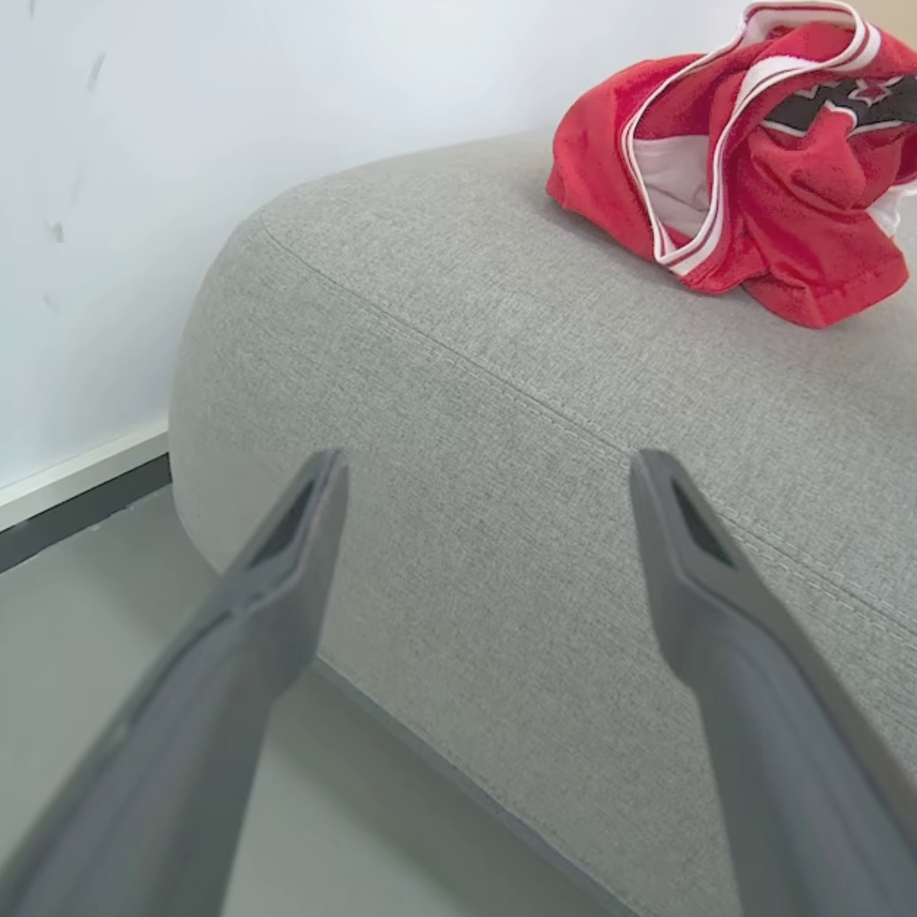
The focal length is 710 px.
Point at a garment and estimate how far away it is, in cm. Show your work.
Pixel: (737, 196)
Edges: (703, 291), (798, 2)
Size in pixels = sqrt((798 - 703)^2 + (291 - 2)^2) = 304 px
Actual size: about 14.7 cm
Distance from the camera = focal length * actual size / size in pixels = 710 * 14.7 / 304 = 34.3 cm
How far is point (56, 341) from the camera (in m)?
0.462
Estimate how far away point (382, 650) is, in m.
0.374
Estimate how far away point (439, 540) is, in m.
0.329
